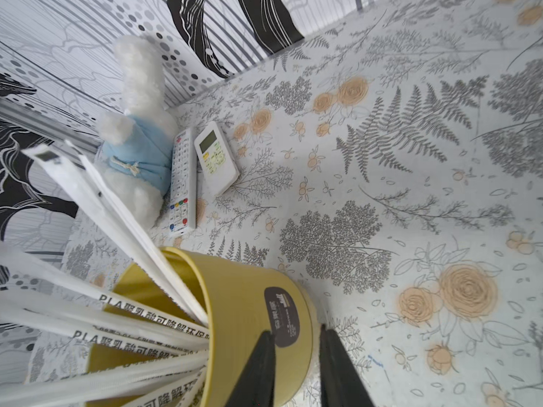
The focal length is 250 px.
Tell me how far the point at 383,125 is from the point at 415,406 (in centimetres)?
24.6

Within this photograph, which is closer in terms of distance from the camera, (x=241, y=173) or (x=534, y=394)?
(x=534, y=394)

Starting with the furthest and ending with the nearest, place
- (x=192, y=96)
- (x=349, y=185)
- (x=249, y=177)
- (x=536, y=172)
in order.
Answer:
(x=192, y=96), (x=249, y=177), (x=349, y=185), (x=536, y=172)

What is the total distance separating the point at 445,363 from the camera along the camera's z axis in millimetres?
179

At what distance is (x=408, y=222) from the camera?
0.727 ft

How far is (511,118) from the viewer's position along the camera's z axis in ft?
0.638

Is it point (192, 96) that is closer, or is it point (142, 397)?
point (142, 397)

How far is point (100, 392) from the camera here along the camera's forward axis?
15.0cm

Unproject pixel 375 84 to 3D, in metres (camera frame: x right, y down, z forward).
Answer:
(0.126, -0.133, 0.284)

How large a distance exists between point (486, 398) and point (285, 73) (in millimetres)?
412

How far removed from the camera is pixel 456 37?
0.242 meters

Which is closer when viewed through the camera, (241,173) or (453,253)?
(453,253)

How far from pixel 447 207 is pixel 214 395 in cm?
21.9

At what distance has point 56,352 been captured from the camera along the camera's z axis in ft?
1.777

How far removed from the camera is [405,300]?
20.6 centimetres

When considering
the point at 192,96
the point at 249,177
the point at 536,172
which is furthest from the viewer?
the point at 192,96

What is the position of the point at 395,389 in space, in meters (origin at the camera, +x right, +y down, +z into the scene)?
(0.103, 0.143, 0.194)

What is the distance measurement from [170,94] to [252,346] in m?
0.572

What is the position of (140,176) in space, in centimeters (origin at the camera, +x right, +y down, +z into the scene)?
(-20.4, -3.9, 41.4)

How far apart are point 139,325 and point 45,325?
0.048 m

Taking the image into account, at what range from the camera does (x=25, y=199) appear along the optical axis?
0.692 m

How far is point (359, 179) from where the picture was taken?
26.3 cm

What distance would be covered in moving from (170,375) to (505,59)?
0.375 meters
